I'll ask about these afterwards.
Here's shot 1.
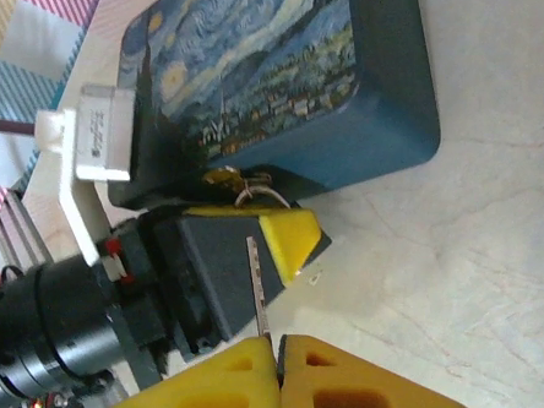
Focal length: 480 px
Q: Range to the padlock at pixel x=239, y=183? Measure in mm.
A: 238
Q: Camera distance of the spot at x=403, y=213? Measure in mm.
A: 235
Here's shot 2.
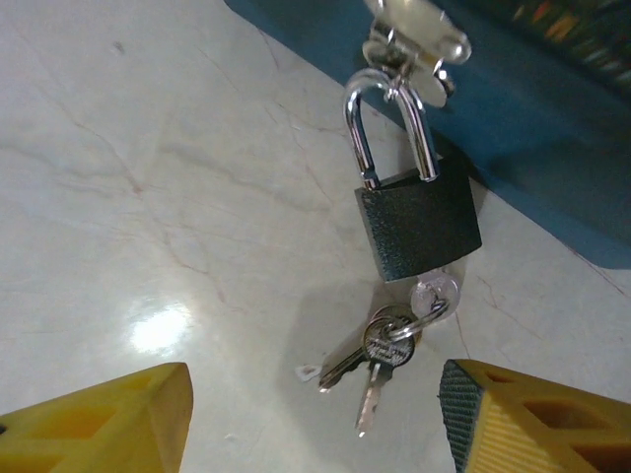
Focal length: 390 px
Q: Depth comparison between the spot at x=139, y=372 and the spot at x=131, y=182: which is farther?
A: spot at x=131, y=182
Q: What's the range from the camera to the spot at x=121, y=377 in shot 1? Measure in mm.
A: 383
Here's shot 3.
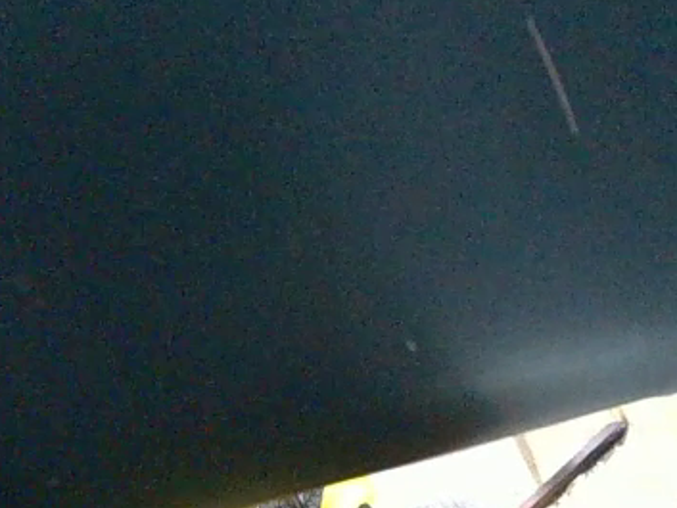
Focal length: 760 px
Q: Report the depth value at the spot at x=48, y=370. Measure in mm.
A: 50
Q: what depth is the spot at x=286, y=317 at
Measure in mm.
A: 53
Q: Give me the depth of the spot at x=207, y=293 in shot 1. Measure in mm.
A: 205
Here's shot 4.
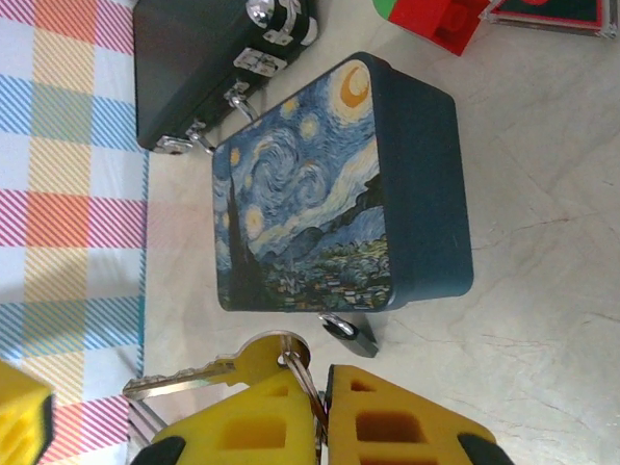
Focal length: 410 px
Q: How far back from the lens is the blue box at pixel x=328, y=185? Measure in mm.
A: 218
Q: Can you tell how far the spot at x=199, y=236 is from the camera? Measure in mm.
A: 520
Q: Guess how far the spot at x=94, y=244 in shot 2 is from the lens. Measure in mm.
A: 142
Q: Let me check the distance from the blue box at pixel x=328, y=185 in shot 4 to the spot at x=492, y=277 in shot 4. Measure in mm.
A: 103
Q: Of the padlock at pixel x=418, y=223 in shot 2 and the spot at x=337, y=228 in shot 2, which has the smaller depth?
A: padlock at pixel x=418, y=223 in shot 2
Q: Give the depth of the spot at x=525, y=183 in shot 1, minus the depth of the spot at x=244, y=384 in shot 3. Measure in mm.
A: 144
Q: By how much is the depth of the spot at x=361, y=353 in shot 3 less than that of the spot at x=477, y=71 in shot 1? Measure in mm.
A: 168
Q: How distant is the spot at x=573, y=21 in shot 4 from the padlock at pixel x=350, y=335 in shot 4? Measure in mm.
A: 209
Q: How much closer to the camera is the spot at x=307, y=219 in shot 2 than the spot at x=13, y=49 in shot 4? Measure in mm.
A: 503
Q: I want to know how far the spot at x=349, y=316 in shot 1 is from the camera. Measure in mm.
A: 244
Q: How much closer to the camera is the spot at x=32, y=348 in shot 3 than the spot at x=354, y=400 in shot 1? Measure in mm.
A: 24
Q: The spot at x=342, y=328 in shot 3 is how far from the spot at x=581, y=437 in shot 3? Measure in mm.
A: 74
